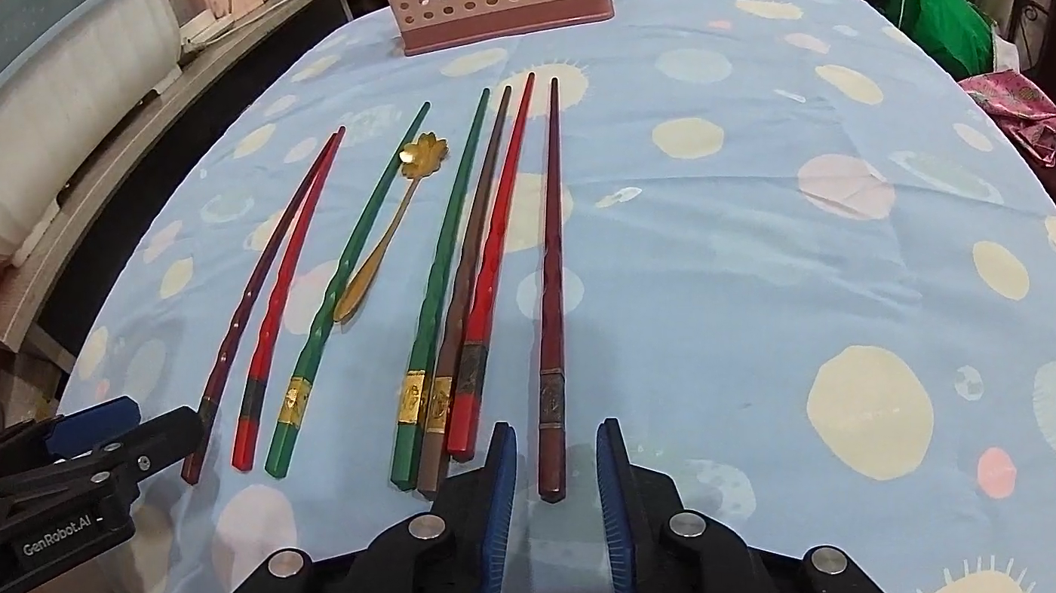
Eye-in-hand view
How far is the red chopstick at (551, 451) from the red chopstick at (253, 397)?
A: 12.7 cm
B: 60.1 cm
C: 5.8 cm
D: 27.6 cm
A
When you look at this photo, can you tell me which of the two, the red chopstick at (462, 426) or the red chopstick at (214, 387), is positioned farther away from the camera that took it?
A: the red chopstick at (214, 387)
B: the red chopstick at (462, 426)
A
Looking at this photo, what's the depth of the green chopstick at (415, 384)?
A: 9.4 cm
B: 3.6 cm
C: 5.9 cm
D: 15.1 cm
D
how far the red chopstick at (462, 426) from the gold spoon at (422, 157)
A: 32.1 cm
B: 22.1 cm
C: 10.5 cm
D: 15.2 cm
D
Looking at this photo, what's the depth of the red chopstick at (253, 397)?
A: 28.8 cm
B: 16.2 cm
B
